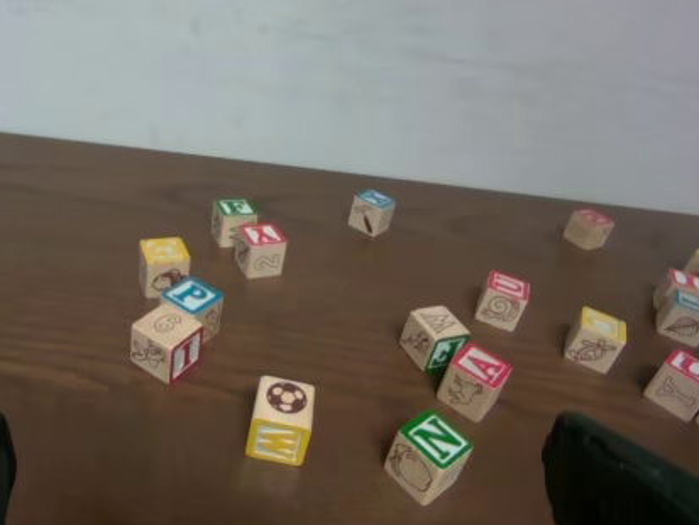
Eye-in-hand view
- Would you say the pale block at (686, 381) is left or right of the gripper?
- Right
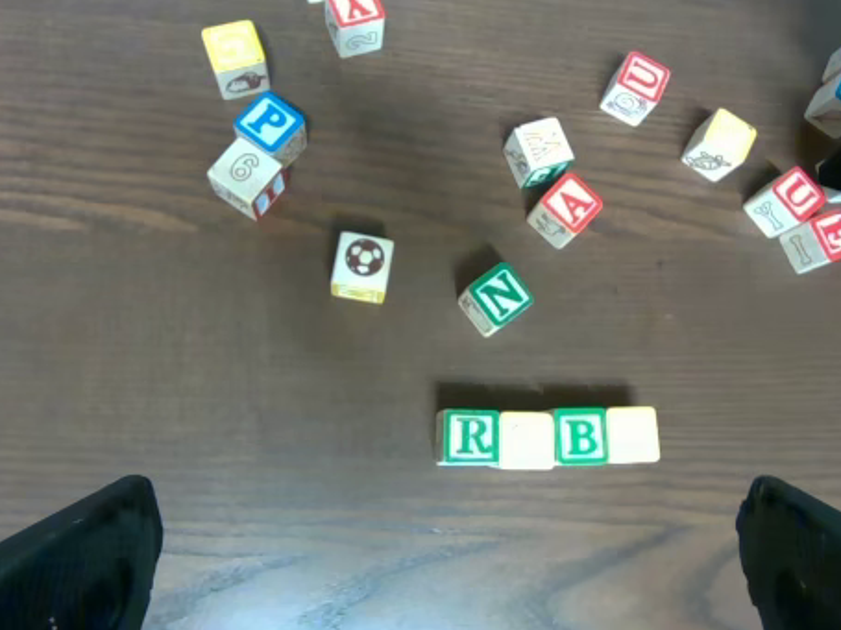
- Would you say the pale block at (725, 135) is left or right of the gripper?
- Right
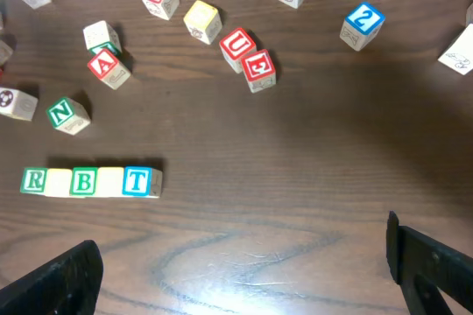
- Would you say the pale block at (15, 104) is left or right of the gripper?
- Left
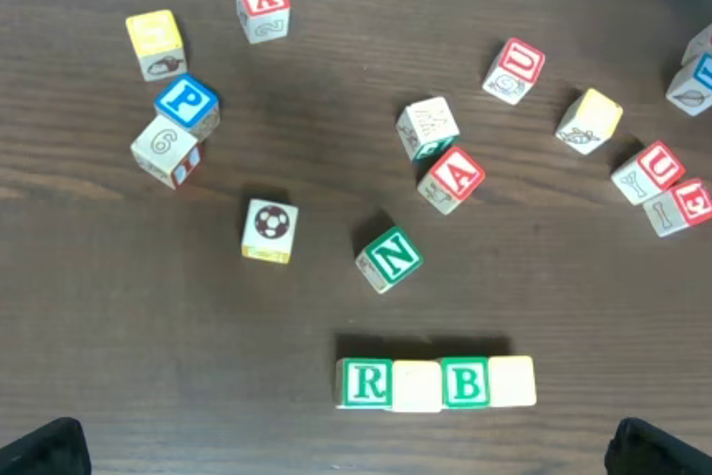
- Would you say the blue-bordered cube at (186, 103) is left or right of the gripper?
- Left
